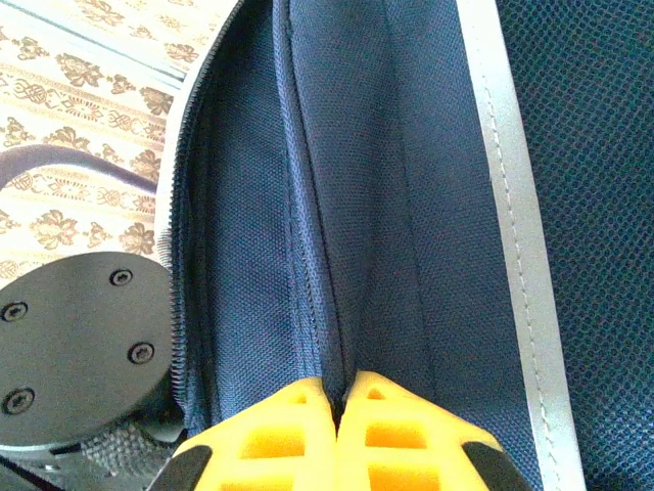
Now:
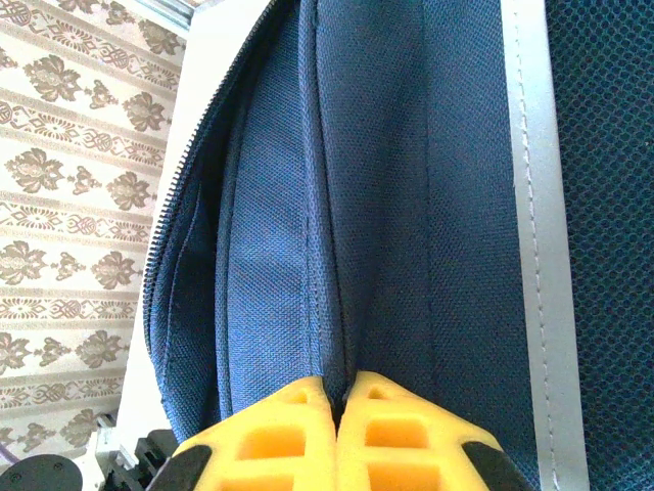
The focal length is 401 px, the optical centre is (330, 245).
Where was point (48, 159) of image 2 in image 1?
[65, 218]
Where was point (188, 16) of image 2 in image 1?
[181, 79]
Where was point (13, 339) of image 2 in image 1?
hidden
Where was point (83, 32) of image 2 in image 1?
[91, 103]
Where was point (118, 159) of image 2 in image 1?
[126, 212]
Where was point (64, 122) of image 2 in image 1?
[78, 183]
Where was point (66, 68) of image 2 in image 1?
[78, 135]
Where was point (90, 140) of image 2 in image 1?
[101, 197]
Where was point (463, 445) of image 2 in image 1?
on the gripper
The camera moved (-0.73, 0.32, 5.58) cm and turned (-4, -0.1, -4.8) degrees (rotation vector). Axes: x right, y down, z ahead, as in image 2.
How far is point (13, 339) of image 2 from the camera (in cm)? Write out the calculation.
Match in image 1: hidden, so can't triangulate
Estimated depth ≈ 60.4 cm
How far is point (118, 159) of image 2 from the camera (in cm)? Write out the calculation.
Match in image 1: (126, 212)
Lens distortion: small
Corrected for the turn = (126, 212) rotated by (4, 0.1, 4.8) degrees = (130, 167)
Disparity in x = 130 − 118 = 12 px
Pixels from centre = 130 − 330 = -200 px
Depth = (focal length × move right − pixels from centre × move ahead) / disparity = (401 × (-0.73) − (-200) × 5.58) / 12 = (-292.73 − (-1116)) / 12 = 823.27 / 12 = 68.6 cm
